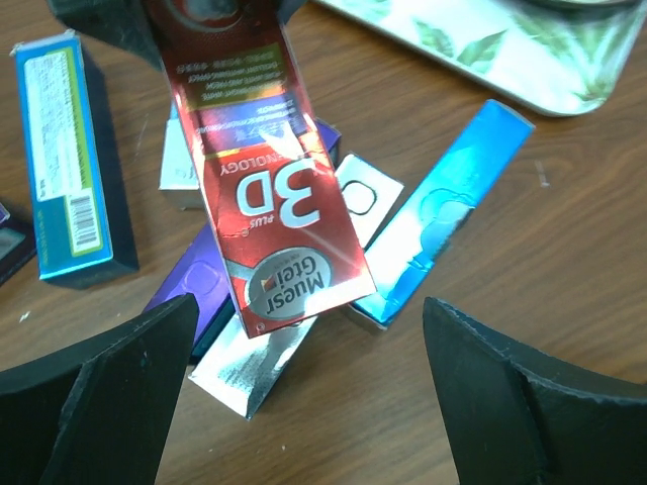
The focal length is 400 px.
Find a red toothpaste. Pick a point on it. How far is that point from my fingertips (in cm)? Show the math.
Where the fingertips would meet: at (308, 311), depth ≈ 14.8 cm
Red toothpaste: at (290, 250), depth ≈ 15.3 cm
Forward = object depth − fingertip depth = 15.3 − 14.8 = 0.5 cm
Right of the fingertips ≈ -0.7 cm
Down from the fingertips ≈ -2.3 cm
Total distance = √(forward² + right² + down²) = √(0.5² + (-0.7)² + (-2.3)²) = 2.5 cm
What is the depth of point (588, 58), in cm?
35.8
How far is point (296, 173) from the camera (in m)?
0.158
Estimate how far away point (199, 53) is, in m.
0.162
